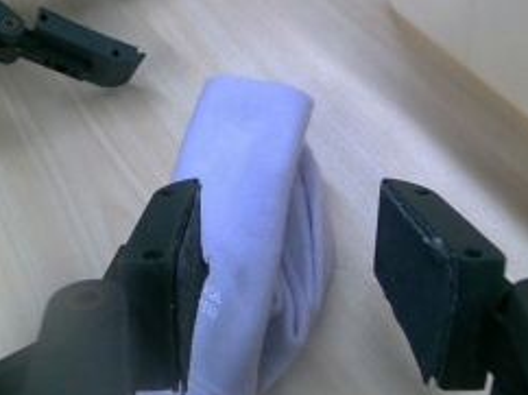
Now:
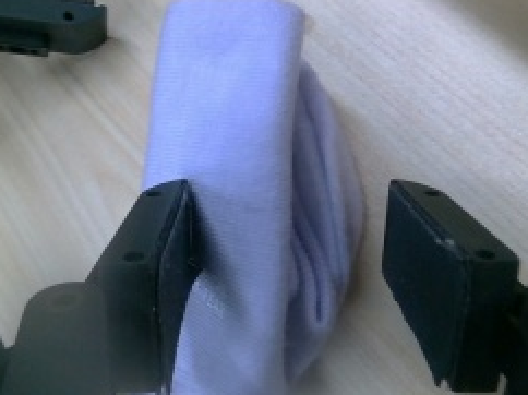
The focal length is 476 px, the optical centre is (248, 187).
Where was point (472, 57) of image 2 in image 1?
[425, 159]
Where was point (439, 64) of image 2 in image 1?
[401, 160]
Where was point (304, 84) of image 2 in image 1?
[303, 156]
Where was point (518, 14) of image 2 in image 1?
[459, 134]
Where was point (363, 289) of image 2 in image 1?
[324, 325]
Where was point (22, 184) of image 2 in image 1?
[27, 201]
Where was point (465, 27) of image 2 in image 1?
[422, 136]
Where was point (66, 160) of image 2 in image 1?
[75, 187]
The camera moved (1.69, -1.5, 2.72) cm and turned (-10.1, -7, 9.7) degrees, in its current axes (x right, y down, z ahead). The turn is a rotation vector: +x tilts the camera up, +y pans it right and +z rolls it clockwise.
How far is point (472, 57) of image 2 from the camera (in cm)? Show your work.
Same point in image 1: (425, 159)
Lens distortion: small
Without the rotation = (425, 159) rotated by (10.1, 7, -9.7) degrees = (486, 31)
Disparity in y = 31 - 57 = -26 px
Pixels from centre = 31 - 187 = -156 px
Depth = (focal length × move down - pixels from centre × move ahead) / disparity = (476 × (-1.5) - (-156) × 2.72) / (-26) = (-714 - (-424.32)) / (-26) = -289.68 / (-26) = 11.1 cm
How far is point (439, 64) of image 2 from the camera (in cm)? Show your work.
Same point in image 1: (401, 160)
Lens distortion: small
Without the rotation = (401, 160) rotated by (10.1, 7, -9.7) degrees = (459, 38)
Disparity in y = 38 - 64 = -26 px
Pixels from centre = 38 - 187 = -149 px
Depth = (focal length × move down - pixels from centre × move ahead) / disparity = (476 × (-1.5) - (-149) × 2.72) / (-26) = (-714 - (-405.28)) / (-26) = -308.72 / (-26) = 11.9 cm
